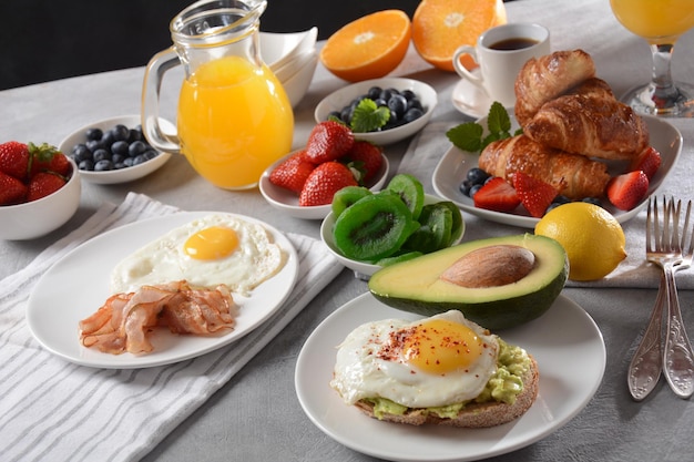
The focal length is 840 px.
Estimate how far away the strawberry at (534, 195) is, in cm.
183.7
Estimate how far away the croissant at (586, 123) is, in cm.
189.4
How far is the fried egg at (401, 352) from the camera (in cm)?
130.0
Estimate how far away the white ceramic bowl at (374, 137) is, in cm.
247.3
